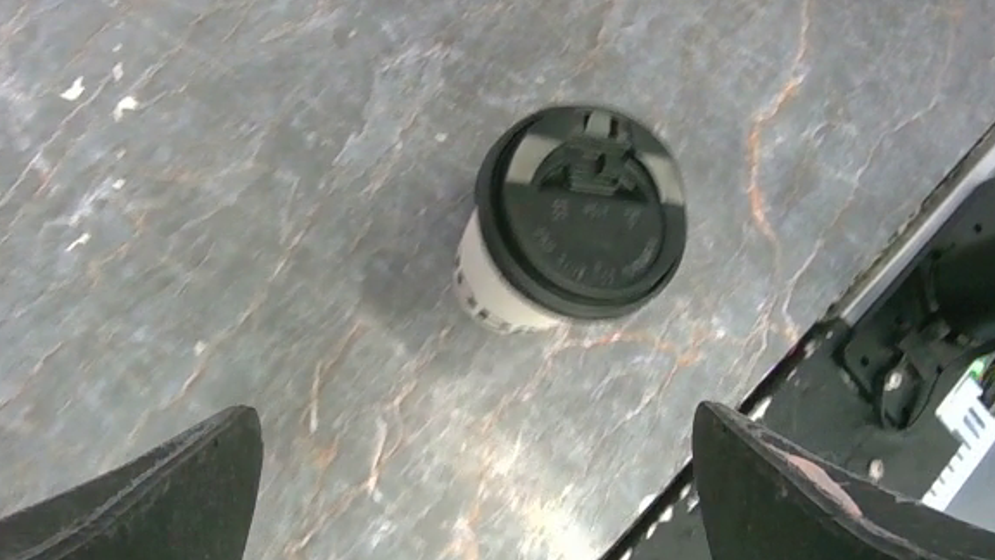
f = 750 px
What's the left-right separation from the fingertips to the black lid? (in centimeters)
right: 4.1 cm

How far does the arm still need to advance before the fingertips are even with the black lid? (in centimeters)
about 14.6 cm

